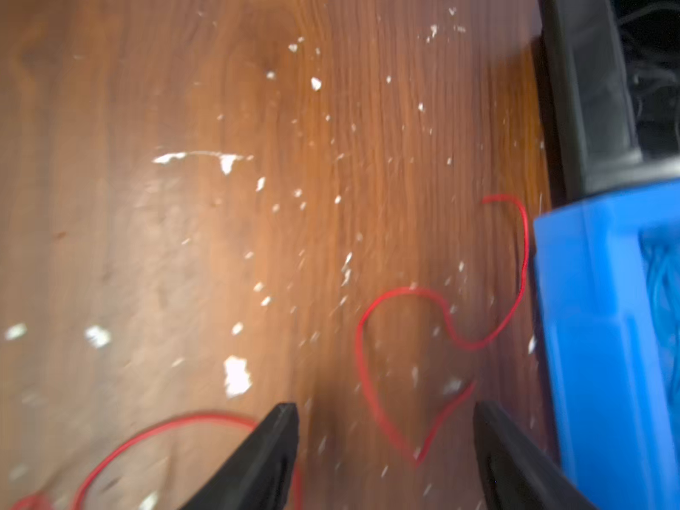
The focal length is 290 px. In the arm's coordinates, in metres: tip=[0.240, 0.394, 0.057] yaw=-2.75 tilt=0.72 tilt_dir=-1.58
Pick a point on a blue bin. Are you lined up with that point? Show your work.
Blue bin: pixel (652, 262)
Going straight down, the gripper lands at: (350, 392)
Gap right in the image ~ 0.209 m
Gap up in the image ~ 0.067 m
Image right, in the arm's axes = (cos(yaw), sin(yaw)) = (cos(-2.75), sin(-2.75)) = (-0.924, -0.382)
Image up, in the arm's axes = (-sin(yaw), cos(yaw)) = (0.382, -0.924)
Move = gap right * image right + gap up * image up = 0.209 * (-0.924, -0.382) + 0.067 * (0.382, -0.924) = (-0.168, -0.142) m
Goal = tip + move = (0.240, 0.394) + (-0.168, -0.142) = (0.072, 0.252) m
Distance to move = sqrt((-0.168)**2 + (-0.142)**2) = 0.220 m
Lined up (within 0.02 m)? 0.220 >= 0.02, so no
